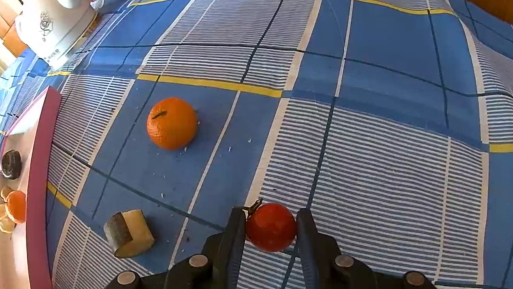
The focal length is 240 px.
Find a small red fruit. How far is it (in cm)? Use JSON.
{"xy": [272, 227], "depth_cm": 11.2}
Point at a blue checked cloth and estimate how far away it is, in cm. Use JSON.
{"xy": [393, 66], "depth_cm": 17.8}
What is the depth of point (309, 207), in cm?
14.6
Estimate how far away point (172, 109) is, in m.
0.159
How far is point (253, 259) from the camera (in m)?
0.139
